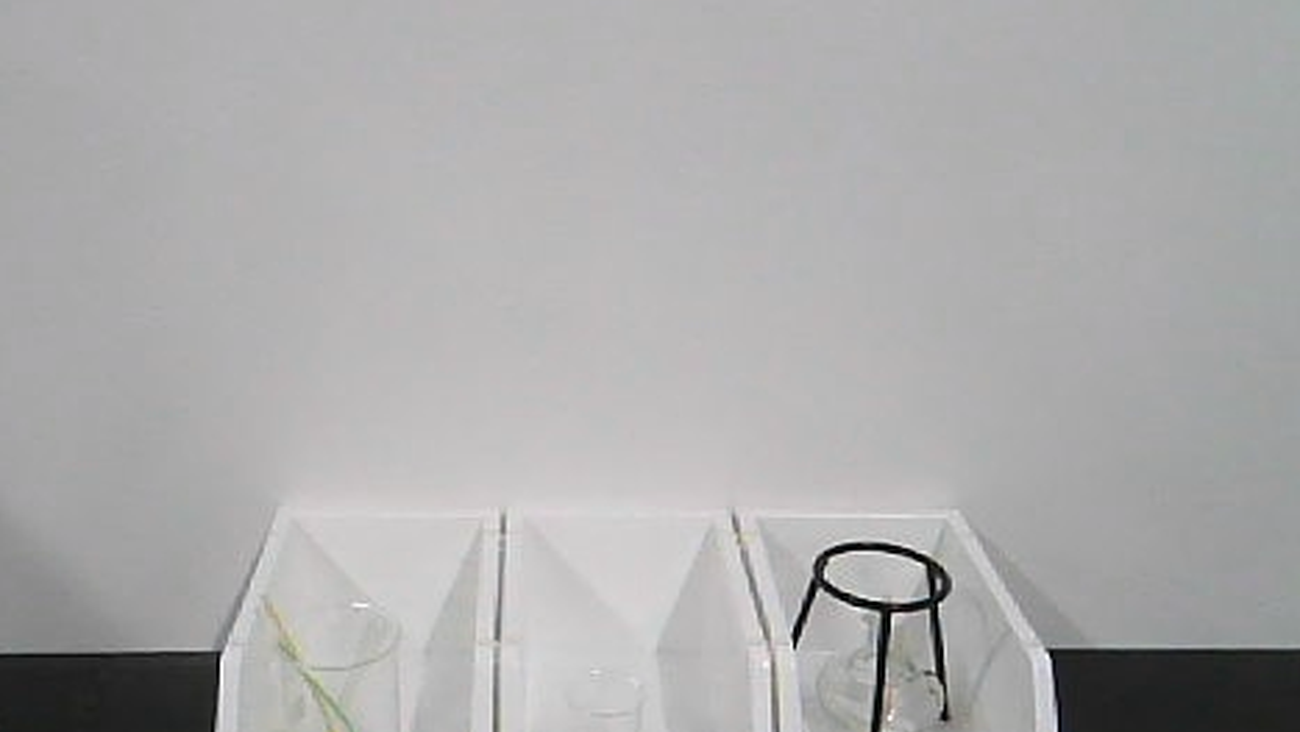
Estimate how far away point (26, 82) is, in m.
0.832
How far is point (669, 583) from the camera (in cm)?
95.1
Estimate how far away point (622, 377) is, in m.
0.906
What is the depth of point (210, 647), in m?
0.982
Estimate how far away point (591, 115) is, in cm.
83.6
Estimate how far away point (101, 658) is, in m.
0.984
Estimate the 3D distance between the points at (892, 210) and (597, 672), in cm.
37.0
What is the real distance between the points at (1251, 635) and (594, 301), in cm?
53.8
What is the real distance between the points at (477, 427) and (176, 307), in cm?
20.9
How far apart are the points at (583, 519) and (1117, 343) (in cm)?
37.3
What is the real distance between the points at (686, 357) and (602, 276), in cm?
7.7
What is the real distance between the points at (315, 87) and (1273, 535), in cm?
71.3
